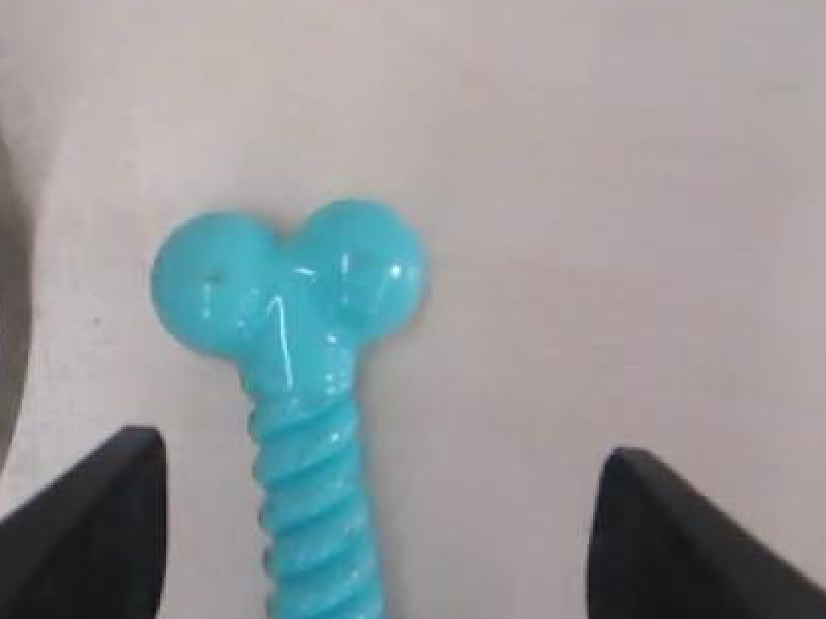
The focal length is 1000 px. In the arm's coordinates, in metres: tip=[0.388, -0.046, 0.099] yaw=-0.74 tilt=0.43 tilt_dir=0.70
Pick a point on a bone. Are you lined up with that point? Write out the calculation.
Bone: pixel (306, 486)
Going straight down, the gripper lands at: (334, 448)
Error right in the image ~ -0.006 m
Error up in the image ~ -0.008 m
Image right, in the arm's axes = (cos(yaw), sin(yaw)) = (cos(-0.74), sin(-0.74)) = (0.738, -0.674)
Image up, in the arm's axes = (-sin(yaw), cos(yaw)) = (0.674, 0.738)
Move = error right * image right + error up * image up = -0.006 * (0.738, -0.674) + (-0.008) * (0.674, 0.738) = (-0.010, -0.002) m
New position = tip + move = (0.388, -0.046) + (-0.010, -0.002) = (0.378, -0.048) m
Length of the move = sqrt((-0.010)**2 + (-0.002)**2) = 0.010 m
Lined up (within 0.02 m)? 0.010 < 0.02, so yes
